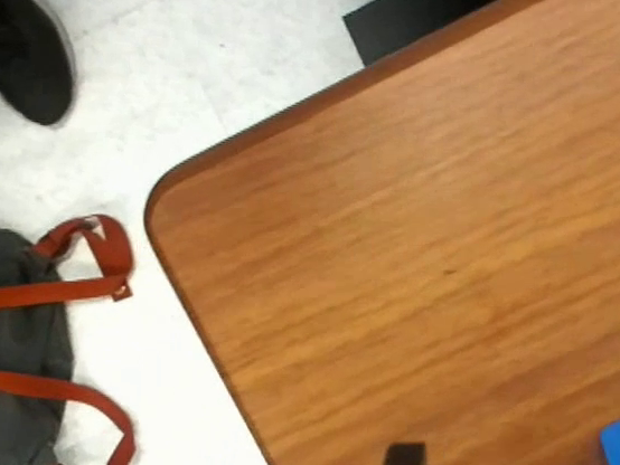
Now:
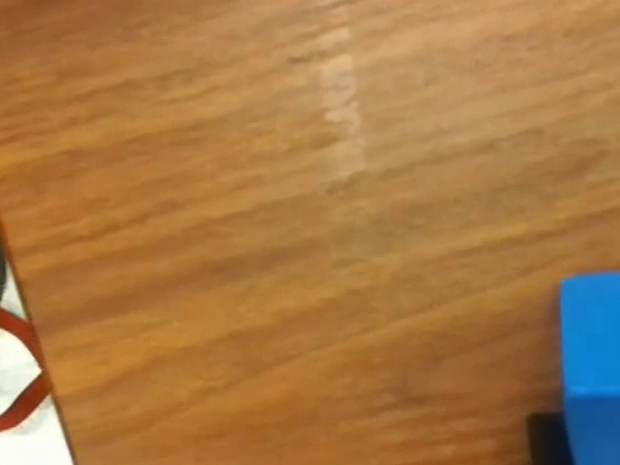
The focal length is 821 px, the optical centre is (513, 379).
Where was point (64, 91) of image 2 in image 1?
[283, 323]
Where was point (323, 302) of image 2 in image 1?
[492, 438]
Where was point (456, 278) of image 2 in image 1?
[585, 406]
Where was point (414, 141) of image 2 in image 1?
[541, 315]
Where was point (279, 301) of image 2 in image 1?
[460, 443]
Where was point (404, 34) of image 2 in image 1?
[522, 242]
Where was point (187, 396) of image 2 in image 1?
out of view
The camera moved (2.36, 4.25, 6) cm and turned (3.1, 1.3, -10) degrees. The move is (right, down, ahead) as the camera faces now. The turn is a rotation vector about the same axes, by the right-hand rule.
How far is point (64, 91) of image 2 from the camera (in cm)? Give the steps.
Match in image 1: (283, 323)
Lens distortion: small
With the camera's turn undone = (283, 323) rotated by (-3.1, -1.3, 10) degrees = (273, 326)
Parallax in y = 326 − 91 = 235 px
Pixels from centre = 326 − 379 = -53 px
Depth = (focal length × move down − pixels from centre × move ahead) / parallax = (821 × 4.25 − (-53) × 6) / 235 = (3489.25 − (-318)) / 235 = 3807.25 / 235 = 16.2 cm
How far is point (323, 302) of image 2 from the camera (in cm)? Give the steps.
Match in image 1: (492, 438)
Lens distortion: small
With the camera's turn undone = (492, 438) rotated by (-3.1, -1.3, 10) degrees = (459, 477)
Parallax in y = 477 − 302 = 175 px
Pixels from centre = 477 − 379 = 98 px
Depth = (focal length × move down − pixels from centre × move ahead) / parallax = (821 × 4.25 − 98 × 6) / 175 = (3489.25 − 588) / 175 = 2901.25 / 175 = 16.6 cm
